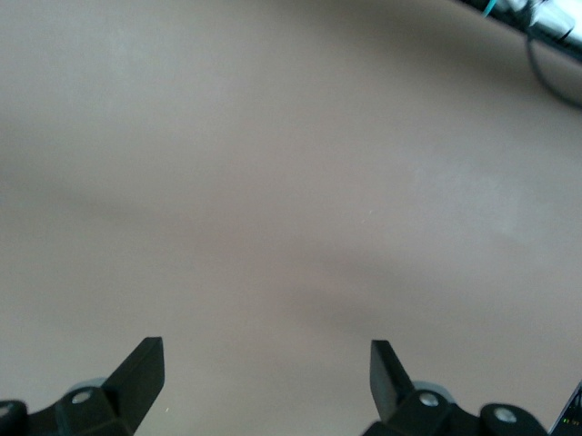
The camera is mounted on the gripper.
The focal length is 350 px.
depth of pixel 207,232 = 0.556 m
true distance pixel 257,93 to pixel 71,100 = 0.270 m
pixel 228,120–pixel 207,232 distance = 0.177 m
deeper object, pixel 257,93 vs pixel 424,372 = pixel 424,372
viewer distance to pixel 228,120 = 0.526 m
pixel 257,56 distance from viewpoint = 0.512 m
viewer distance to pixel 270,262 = 0.570 m
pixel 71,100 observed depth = 0.505 m
